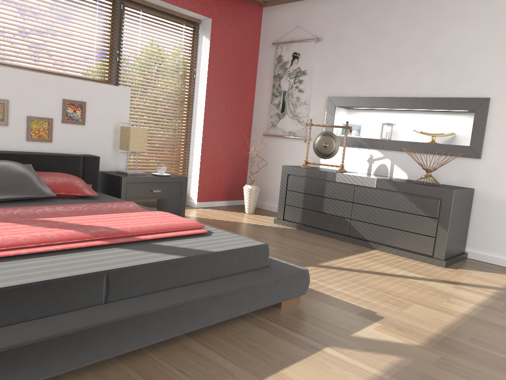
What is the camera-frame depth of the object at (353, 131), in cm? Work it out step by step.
Edge pixels: (341, 129), (361, 129)
Physical size parallel to the image plane ≈ 20.8 cm
Size in pixels = 361 - 341 = 20 px
Focal length ≈ 440 px
Depth = focal length × physical size / size in pixels = 440 × 20.8 / 20 = 457.6 cm
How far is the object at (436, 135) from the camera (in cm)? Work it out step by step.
Edge pixels: (413, 131), (455, 134)
Physical size parallel to the image plane ≈ 39.2 cm
Size in pixels = √((455 - 413)² + (134 - 131)²) = 42 px
Depth = focal length × physical size / size in pixels = 440 × 39.2 / 42 = 410.7 cm
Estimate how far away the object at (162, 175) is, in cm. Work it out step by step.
Edge pixels: (151, 174), (171, 174)
Physical size parallel to the image plane ≈ 18.5 cm
Size in pixels = 171 - 151 = 20 px
Depth = focal length × physical size / size in pixels = 440 × 18.5 / 20 = 407.0 cm
